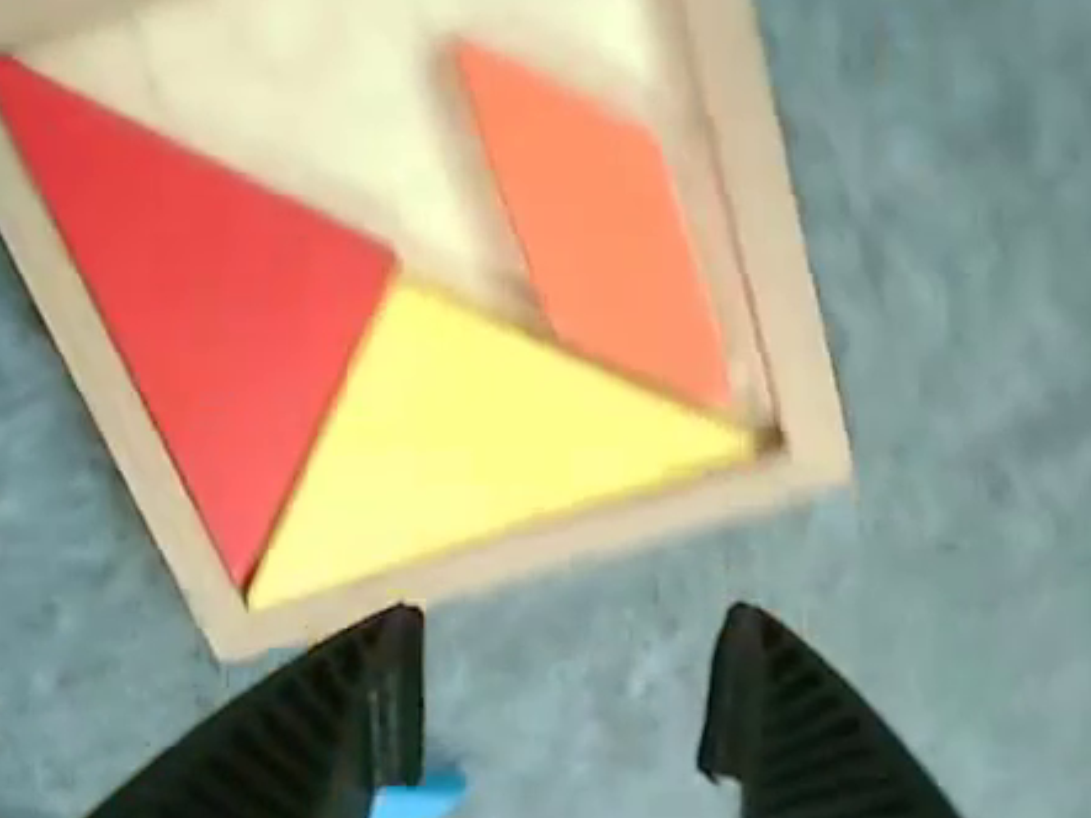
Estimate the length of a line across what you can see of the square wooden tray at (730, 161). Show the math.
Physical size ≈ 12.2 cm
Opposite edges: (47, 329), (775, 118)
Size in the image = √((775 − 47)² + (329 − 118)²) = 758 px
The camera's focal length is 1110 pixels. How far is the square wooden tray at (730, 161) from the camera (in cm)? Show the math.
Depth = focal length × physical size / size in the image = 1110 × 12.2 / 758 = 17.9 cm
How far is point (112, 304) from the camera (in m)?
0.180
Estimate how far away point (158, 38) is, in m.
0.170
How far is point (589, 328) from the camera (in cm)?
18.3
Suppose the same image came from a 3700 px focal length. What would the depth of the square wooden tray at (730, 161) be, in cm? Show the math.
Depth = focal length × physical size / size in the image = 3700 × 12.2 / 758 = 59.6 cm
